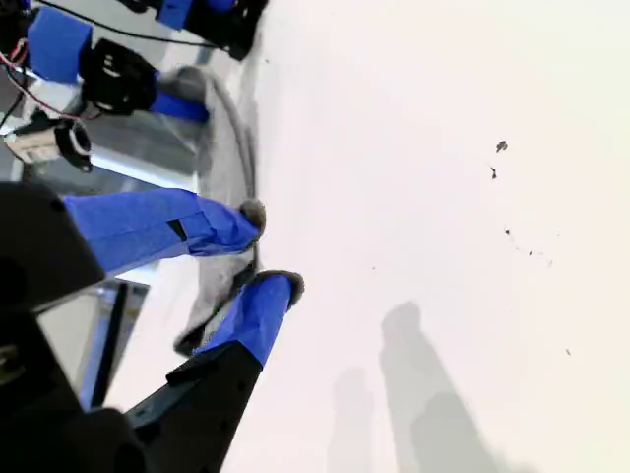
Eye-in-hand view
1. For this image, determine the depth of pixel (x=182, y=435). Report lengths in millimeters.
around 79 mm
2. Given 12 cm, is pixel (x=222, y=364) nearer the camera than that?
yes
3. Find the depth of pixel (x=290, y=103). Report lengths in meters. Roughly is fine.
around 0.38 m
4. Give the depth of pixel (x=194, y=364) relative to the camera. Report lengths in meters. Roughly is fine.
around 0.09 m
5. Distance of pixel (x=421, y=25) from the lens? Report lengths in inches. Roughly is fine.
around 9 in
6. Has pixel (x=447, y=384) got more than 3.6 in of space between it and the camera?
yes
